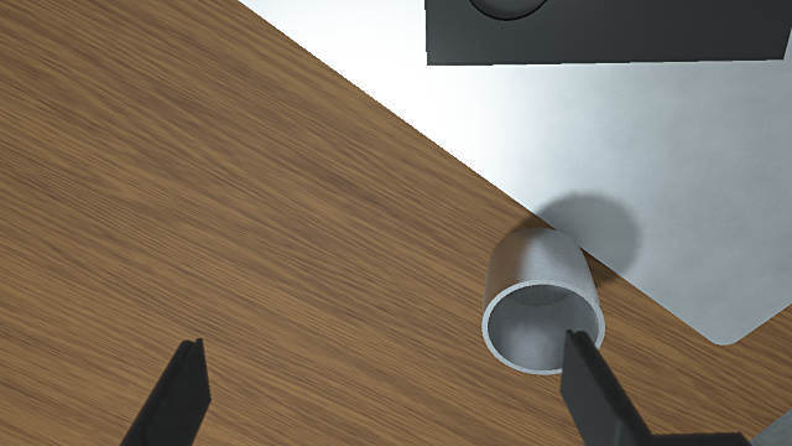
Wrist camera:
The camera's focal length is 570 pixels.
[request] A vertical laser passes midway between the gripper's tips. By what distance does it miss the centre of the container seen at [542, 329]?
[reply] 14.5 centimeters.
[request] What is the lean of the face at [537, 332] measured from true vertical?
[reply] 2 deg.
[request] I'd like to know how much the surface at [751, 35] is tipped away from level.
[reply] 0 deg.
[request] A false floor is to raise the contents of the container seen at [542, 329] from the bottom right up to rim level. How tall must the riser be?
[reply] 6.2 centimeters.
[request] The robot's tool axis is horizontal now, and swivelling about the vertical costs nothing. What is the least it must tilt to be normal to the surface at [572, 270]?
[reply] 1 deg.
